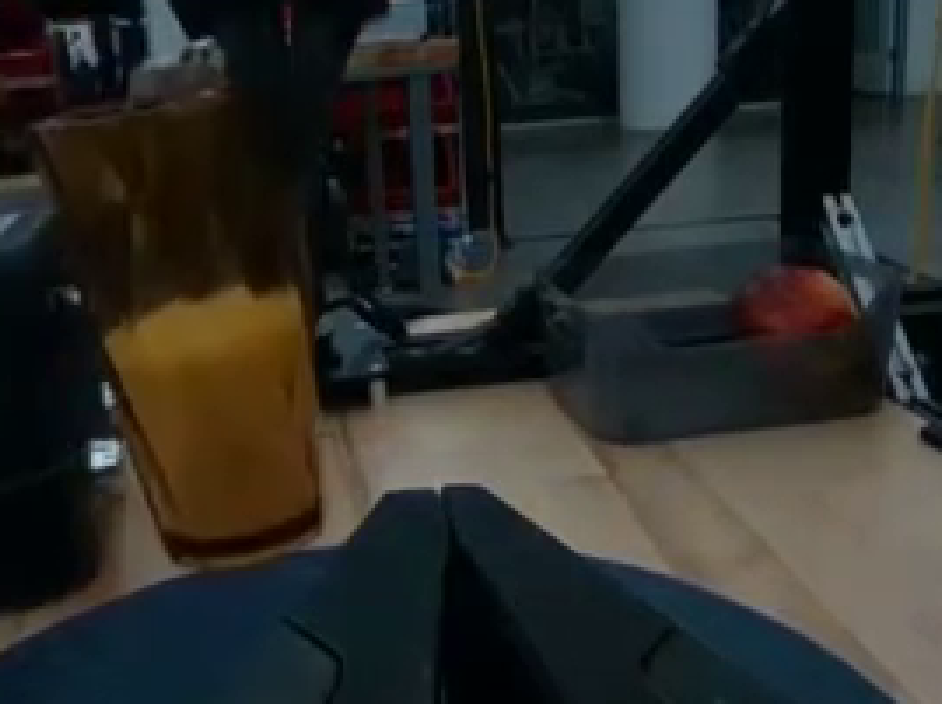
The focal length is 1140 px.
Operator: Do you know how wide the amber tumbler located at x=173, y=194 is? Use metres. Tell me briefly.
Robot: The amber tumbler located at x=173, y=194 is roughly 0.071 metres across.
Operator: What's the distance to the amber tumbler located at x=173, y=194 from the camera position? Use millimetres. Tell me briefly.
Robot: The camera is separated from the amber tumbler located at x=173, y=194 by 361 millimetres.
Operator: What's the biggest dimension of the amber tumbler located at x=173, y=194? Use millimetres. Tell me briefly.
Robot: From one end to the other, the amber tumbler located at x=173, y=194 is roughly 157 millimetres.
